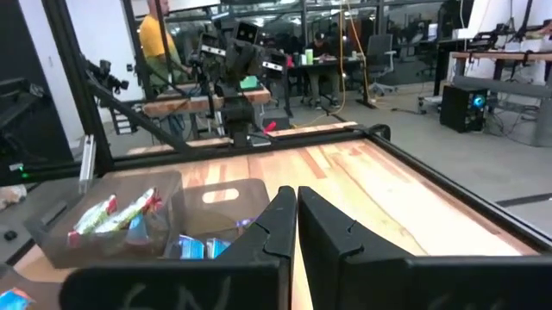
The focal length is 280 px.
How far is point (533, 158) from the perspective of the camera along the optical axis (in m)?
2.459

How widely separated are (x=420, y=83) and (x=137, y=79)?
5.095 m

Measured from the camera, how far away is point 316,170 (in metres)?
0.650

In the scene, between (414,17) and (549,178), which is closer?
(549,178)

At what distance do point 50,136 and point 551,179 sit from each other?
4.521 meters

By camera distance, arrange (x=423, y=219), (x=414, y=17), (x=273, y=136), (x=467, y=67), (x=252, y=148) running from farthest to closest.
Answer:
(x=414, y=17), (x=467, y=67), (x=273, y=136), (x=252, y=148), (x=423, y=219)

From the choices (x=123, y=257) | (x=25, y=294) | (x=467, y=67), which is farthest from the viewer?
(x=467, y=67)

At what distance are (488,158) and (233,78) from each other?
2.823 m

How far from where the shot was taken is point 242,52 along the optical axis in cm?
53.7

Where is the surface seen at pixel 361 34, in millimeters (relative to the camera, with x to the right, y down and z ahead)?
(1522, -2076, 4855)

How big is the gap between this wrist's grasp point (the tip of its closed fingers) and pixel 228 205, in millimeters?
354

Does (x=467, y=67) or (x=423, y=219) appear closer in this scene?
(x=423, y=219)

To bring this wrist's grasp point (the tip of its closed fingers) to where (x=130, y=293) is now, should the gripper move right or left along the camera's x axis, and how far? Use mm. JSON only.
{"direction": "left", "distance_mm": 28}

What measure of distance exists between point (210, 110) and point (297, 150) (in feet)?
3.454

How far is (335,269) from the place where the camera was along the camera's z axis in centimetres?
6.5

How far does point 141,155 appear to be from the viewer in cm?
78.6

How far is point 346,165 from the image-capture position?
65.6 cm

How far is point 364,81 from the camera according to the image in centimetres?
468.7

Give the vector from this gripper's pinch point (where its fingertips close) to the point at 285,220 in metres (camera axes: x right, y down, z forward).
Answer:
(-0.007, 0.000, -0.034)

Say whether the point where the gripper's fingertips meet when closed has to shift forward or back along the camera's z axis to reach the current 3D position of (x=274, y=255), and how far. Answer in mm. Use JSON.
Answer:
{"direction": "back", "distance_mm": 50}

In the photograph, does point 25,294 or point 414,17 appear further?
point 414,17

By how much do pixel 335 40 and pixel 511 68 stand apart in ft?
7.641

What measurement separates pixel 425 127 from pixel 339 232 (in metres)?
3.933

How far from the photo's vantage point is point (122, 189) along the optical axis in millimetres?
498

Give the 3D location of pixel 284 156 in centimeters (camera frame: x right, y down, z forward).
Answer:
(2.7, 0.8, 74.9)

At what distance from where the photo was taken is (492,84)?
2.982 meters

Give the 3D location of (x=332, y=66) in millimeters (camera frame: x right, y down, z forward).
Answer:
(922, -1372, 4436)
